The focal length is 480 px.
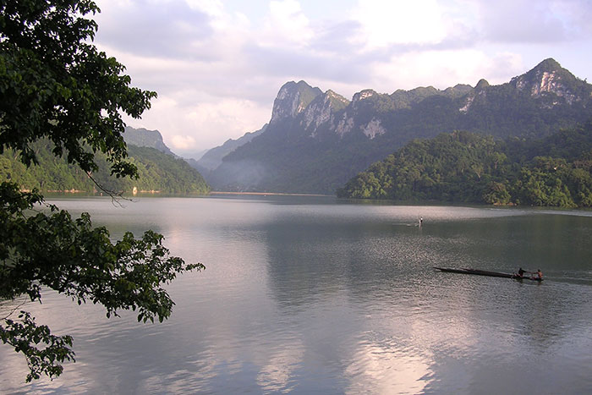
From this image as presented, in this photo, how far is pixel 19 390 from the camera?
16.1 m

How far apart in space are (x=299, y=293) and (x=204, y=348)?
11.4 m

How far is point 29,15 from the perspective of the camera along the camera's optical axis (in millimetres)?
10125

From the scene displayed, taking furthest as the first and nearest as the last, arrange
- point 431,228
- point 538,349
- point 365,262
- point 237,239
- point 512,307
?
1. point 431,228
2. point 237,239
3. point 365,262
4. point 512,307
5. point 538,349

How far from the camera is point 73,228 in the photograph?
34.1 feet

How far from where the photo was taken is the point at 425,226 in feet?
259

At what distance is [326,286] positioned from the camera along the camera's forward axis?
109 ft

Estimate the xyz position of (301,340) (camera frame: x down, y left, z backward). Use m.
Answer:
(6.45, -0.25, -21.73)

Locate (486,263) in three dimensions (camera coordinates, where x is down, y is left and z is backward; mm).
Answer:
(6072, -17555, -44344)

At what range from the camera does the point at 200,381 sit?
56.4 ft

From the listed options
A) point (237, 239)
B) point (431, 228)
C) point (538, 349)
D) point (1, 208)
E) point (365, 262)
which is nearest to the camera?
point (1, 208)

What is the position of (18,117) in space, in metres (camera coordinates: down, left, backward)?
(-1.43, 4.95, -8.59)

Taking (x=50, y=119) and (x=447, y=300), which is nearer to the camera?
(x=50, y=119)

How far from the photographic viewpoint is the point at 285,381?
17453 millimetres

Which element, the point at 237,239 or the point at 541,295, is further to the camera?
the point at 237,239

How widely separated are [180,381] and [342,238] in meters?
45.8

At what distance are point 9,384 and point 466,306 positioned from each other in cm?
2314

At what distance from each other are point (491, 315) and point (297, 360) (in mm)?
12962

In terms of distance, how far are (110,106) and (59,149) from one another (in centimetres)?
149

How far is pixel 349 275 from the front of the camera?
37.5m

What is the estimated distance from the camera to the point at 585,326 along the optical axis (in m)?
24.6

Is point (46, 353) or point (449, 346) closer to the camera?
point (46, 353)

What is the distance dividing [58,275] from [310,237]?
5222cm
